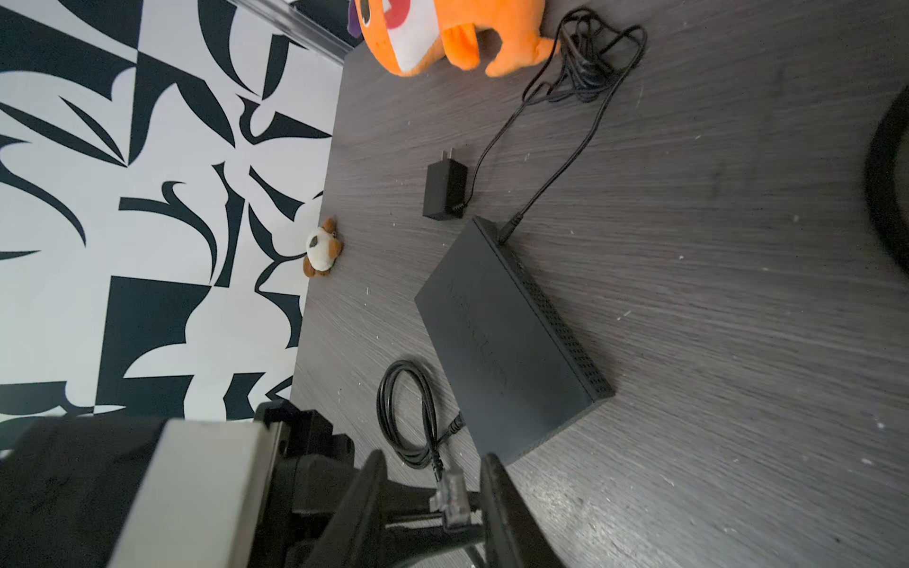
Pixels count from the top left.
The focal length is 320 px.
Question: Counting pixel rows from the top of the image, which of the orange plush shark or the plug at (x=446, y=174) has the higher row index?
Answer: the plug

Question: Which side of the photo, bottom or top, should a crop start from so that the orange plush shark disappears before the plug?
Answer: top

